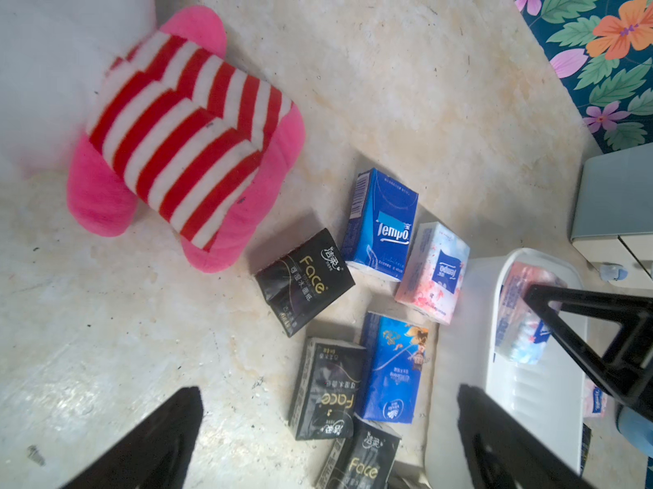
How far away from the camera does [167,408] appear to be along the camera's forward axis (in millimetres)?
81

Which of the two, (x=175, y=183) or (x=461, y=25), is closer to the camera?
(x=175, y=183)

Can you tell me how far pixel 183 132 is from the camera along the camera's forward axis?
11.6 centimetres

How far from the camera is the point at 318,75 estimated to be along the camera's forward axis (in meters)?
0.228

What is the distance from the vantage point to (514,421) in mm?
71

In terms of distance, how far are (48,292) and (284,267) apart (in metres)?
0.126

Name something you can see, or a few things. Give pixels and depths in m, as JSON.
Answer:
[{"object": "pink-flowered pocket tissue packet", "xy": [523, 313], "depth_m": 0.229}]

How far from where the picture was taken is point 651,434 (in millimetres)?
410

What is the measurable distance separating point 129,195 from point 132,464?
0.111m

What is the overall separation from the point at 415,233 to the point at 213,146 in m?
0.203

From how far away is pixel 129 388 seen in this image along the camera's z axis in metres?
0.165

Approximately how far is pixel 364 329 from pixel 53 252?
208 mm

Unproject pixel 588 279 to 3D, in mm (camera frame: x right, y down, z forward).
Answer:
(422, 52, 424)

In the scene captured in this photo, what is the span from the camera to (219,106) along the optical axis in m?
0.121

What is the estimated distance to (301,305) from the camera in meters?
0.187

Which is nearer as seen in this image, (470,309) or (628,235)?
(470,309)

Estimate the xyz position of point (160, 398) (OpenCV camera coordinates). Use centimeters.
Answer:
(-10.2, 8.9, 17.1)

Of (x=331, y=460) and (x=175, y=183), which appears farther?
(x=331, y=460)
